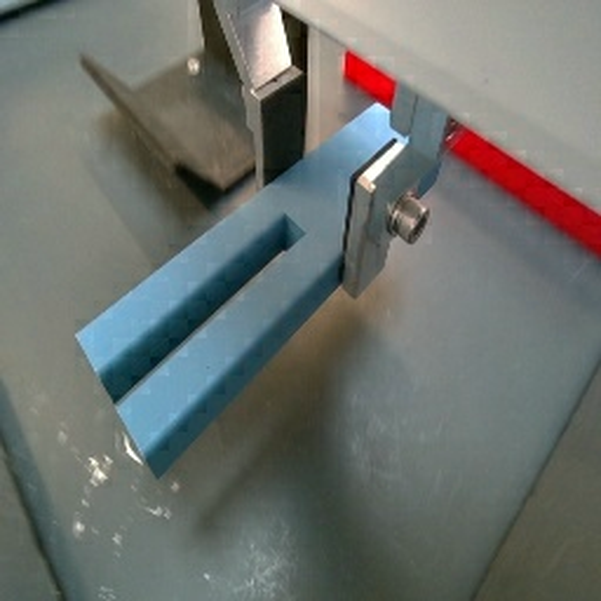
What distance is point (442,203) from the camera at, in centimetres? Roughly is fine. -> It's roughly 24 centimetres from the lens.
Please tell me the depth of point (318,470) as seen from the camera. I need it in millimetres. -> Around 165 millimetres.
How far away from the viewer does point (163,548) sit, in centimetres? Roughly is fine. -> Maybe 15 centimetres.
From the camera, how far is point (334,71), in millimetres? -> I'd estimate 312 millimetres.
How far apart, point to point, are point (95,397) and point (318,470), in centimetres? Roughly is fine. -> Best guess: 11 centimetres.
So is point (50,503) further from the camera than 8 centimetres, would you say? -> Yes.
